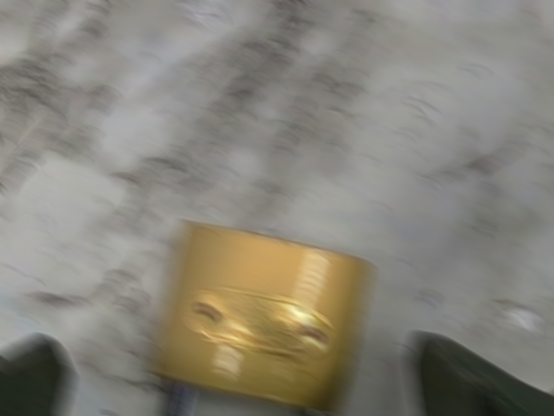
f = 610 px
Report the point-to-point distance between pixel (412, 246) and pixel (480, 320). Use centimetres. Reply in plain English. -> Going straight from pixel (412, 246) to pixel (480, 320) covers 3 cm.
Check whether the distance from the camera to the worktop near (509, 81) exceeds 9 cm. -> yep
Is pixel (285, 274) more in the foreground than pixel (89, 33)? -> yep
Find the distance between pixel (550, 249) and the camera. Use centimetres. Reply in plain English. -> The range from the camera to pixel (550, 249) is 17 cm.
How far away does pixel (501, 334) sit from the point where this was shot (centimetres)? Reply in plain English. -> The distance from the camera to pixel (501, 334) comes out to 16 cm.
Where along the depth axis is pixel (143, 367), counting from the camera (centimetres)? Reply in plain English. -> Seen from the camera, pixel (143, 367) lies at a depth of 16 cm.
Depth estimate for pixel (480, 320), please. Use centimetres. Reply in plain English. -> From where the picture was taken, pixel (480, 320) is about 16 cm away.
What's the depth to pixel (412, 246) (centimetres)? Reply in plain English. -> In camera coordinates, pixel (412, 246) has a depth of 17 cm.
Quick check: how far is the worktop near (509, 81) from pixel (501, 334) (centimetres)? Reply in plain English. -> Measured point to point, the worktop near (509, 81) and pixel (501, 334) are 7 cm apart.
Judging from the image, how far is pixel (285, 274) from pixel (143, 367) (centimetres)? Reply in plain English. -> The real-world distance between pixel (285, 274) and pixel (143, 367) is approximately 5 cm.
